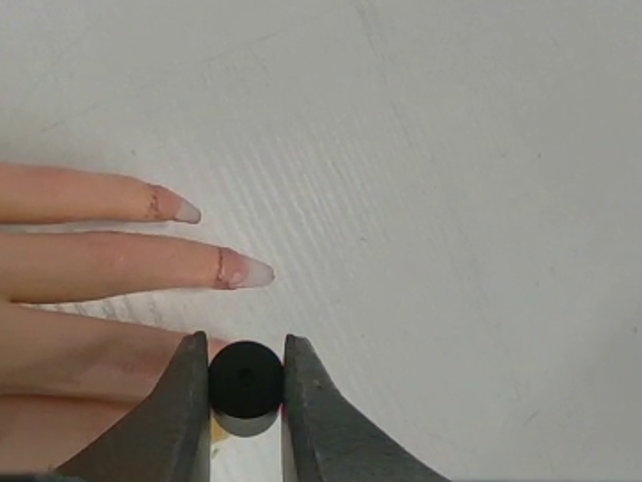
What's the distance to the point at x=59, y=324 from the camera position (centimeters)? ~14.8cm
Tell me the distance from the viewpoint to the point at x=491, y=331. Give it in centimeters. ~27.5cm
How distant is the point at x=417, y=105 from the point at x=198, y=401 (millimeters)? ~179mm
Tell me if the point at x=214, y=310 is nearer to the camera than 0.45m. yep
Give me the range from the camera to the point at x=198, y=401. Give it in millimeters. ~106mm
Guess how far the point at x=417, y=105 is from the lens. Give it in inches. ~10.3in
